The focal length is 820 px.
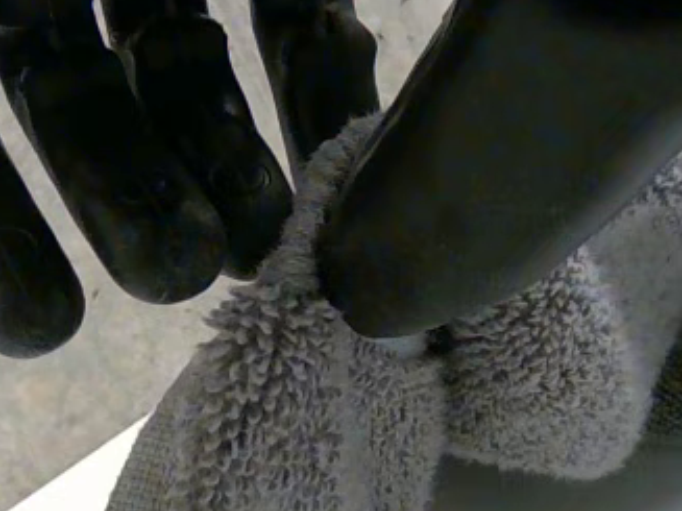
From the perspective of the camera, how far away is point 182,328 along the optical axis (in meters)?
0.63

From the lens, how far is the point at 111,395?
60.6cm

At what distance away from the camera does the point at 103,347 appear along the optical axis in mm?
605

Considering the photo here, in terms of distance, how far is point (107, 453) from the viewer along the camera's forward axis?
587mm

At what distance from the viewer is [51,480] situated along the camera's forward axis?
23.09 inches

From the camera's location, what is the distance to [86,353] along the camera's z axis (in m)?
0.60

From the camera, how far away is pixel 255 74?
65.3 centimetres

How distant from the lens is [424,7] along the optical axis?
2.341 ft
